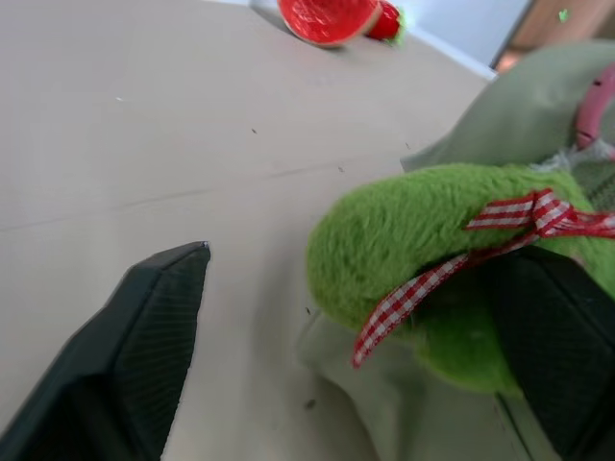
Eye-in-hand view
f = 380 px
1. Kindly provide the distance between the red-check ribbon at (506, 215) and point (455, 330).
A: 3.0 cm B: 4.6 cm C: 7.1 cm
A
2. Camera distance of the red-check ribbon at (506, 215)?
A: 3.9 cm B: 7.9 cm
B
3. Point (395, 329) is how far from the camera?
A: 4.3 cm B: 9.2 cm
B
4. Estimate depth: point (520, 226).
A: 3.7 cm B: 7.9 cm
B
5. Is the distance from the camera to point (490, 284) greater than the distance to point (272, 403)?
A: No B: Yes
A
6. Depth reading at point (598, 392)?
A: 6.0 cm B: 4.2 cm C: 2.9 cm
A
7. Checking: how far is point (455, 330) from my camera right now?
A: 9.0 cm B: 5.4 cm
A
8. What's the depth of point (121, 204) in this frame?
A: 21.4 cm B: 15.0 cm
A
